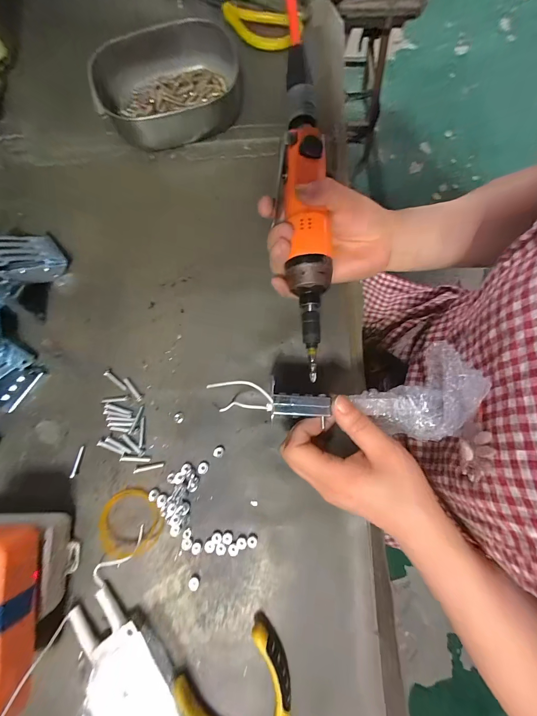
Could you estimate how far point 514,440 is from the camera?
0.538 feet

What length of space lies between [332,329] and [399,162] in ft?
4.332

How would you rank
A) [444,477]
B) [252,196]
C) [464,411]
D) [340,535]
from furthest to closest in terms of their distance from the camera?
[252,196] → [340,535] → [444,477] → [464,411]

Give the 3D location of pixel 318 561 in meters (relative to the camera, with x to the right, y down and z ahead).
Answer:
(0.044, 0.180, 0.250)

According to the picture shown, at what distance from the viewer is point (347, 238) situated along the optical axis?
0.252m

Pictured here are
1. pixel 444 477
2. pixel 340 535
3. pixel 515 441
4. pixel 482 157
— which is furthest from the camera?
pixel 482 157

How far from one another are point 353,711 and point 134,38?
26.64 inches

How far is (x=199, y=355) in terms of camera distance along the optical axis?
0.288 meters

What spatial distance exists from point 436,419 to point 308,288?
0.494ft

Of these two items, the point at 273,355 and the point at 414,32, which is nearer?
the point at 273,355

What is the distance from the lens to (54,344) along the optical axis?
0.961ft

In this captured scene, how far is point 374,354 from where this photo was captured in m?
0.367

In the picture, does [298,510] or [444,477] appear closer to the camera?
[444,477]

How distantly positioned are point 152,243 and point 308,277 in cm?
20.2

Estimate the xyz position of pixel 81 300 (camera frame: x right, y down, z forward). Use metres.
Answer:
(-0.200, -0.062, 0.303)

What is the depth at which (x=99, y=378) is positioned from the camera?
28.3 centimetres

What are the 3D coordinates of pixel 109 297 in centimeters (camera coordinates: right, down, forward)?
(-17.1, -6.6, 30.4)

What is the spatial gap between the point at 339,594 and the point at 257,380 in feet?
0.658

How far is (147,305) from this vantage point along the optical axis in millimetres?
301

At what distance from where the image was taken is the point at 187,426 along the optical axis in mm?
274

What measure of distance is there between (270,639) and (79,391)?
0.279 m

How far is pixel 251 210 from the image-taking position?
32.7 cm
